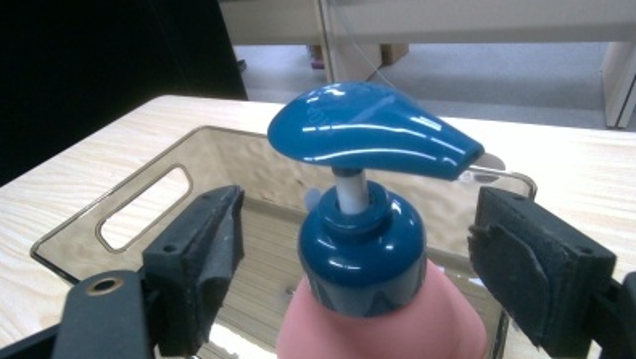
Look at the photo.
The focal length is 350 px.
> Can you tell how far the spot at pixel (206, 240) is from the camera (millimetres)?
76 mm
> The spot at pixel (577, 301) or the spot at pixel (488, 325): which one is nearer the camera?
the spot at pixel (577, 301)
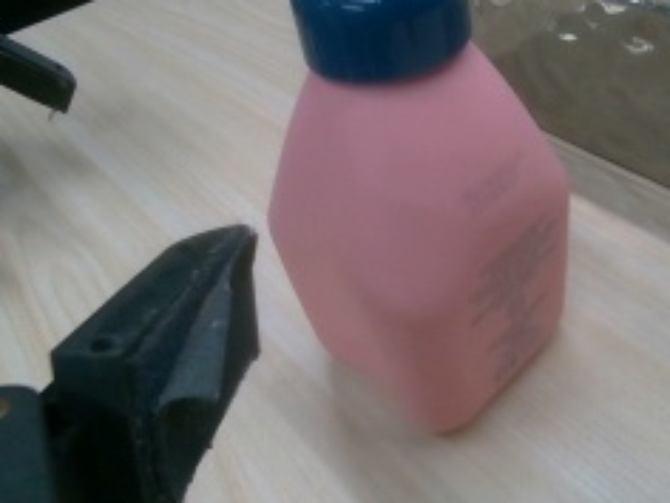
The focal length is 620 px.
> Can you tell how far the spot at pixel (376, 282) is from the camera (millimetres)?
145 mm
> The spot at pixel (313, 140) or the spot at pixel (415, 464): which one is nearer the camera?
the spot at pixel (313, 140)
